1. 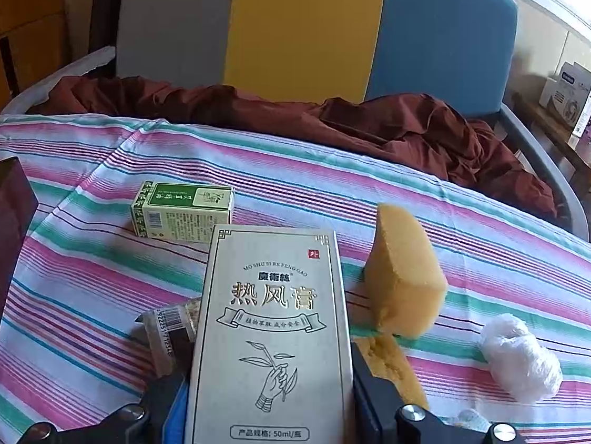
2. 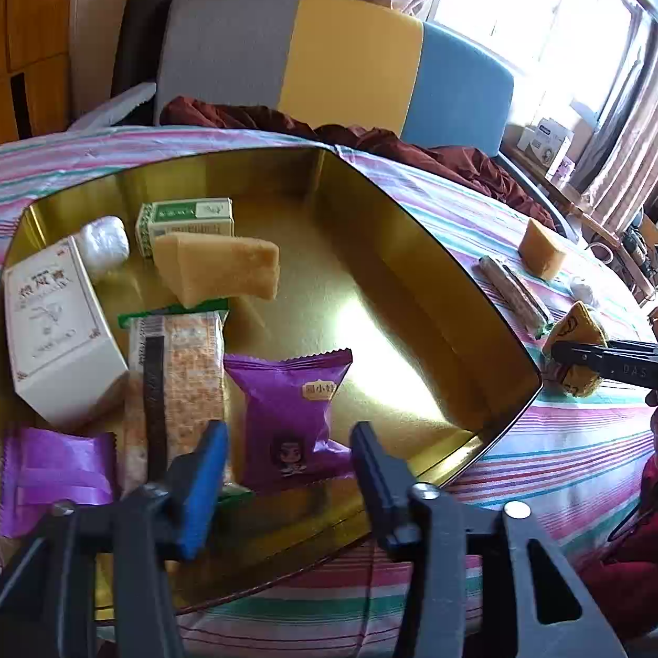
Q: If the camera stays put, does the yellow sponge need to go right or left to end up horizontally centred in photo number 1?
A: Left.
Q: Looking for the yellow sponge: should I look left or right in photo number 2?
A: Left.
